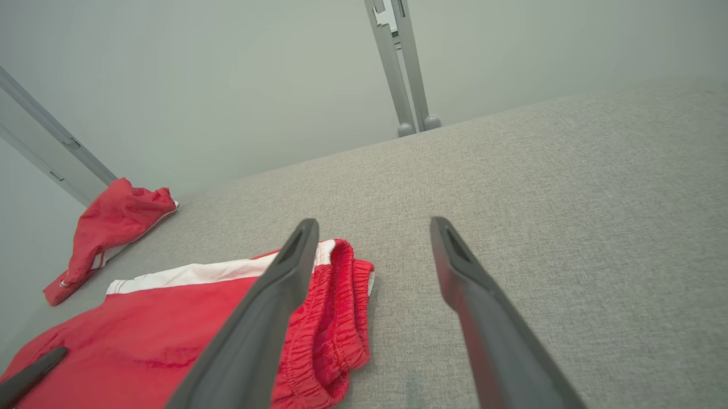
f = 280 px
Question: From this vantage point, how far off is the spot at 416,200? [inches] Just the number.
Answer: 11.6

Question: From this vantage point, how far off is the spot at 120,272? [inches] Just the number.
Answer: 15.5

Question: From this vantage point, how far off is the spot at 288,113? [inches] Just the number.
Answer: 28.3

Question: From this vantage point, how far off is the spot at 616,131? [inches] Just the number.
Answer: 11.1

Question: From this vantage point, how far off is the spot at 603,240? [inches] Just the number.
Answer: 8.0

